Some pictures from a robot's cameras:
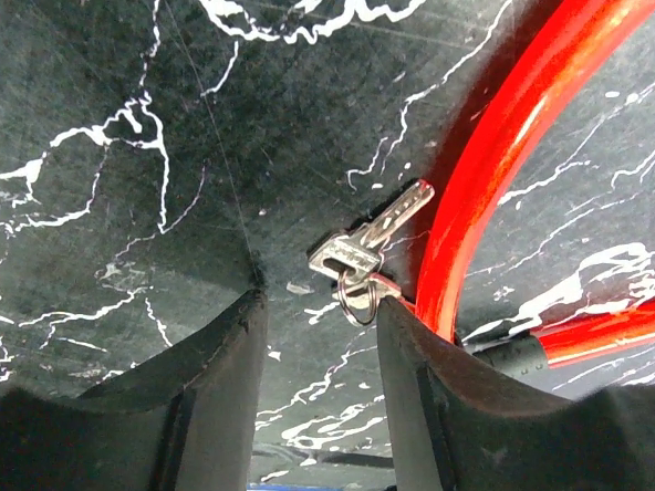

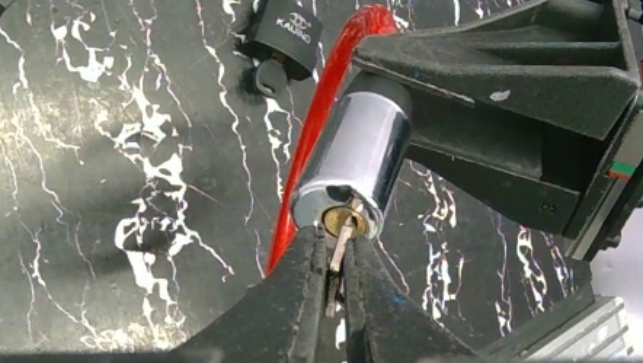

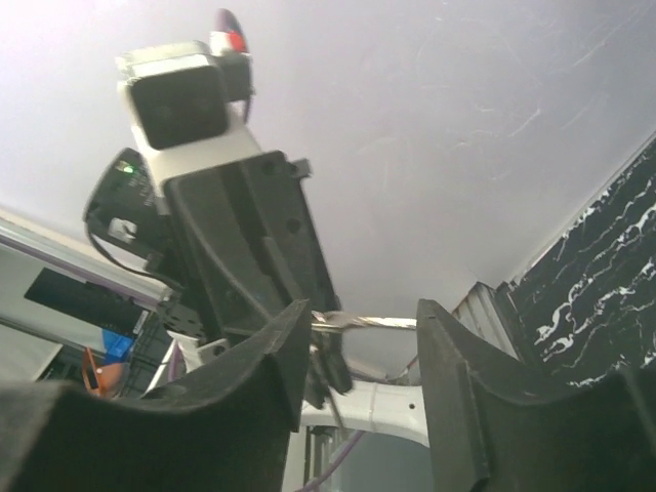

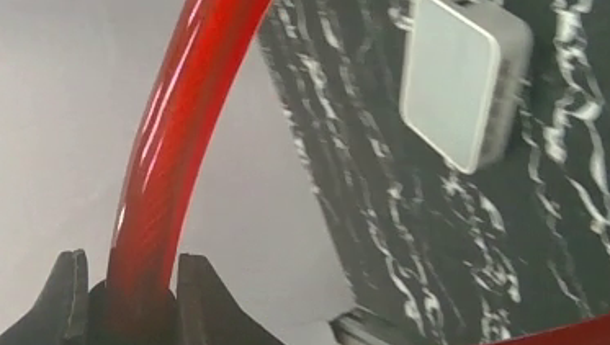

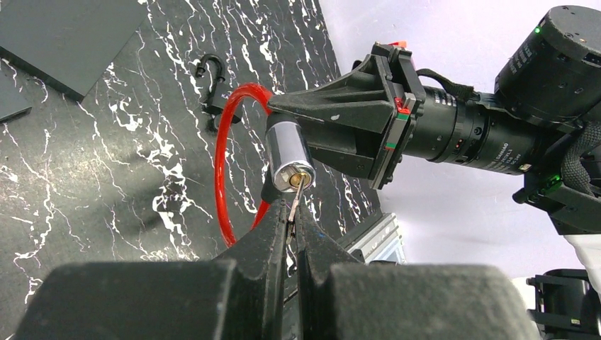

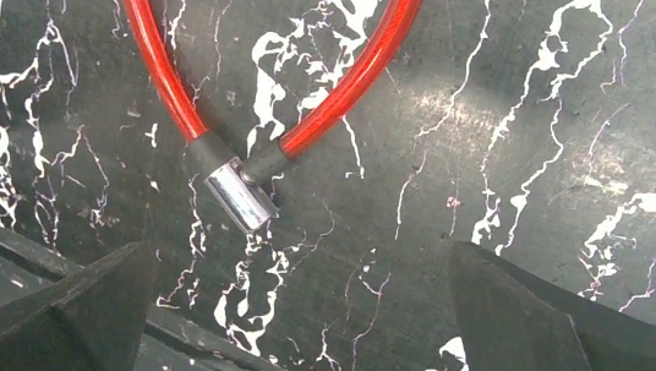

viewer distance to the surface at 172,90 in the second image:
446 millimetres
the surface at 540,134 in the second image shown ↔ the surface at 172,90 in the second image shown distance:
304 millimetres
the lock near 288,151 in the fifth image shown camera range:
169 millimetres
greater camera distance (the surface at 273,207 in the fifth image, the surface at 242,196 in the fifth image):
the surface at 242,196 in the fifth image
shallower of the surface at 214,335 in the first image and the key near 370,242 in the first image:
the surface at 214,335 in the first image
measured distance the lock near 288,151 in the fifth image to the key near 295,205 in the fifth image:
42 millimetres
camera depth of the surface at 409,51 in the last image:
255 millimetres
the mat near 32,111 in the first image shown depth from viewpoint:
92 millimetres
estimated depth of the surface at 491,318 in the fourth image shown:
558 millimetres
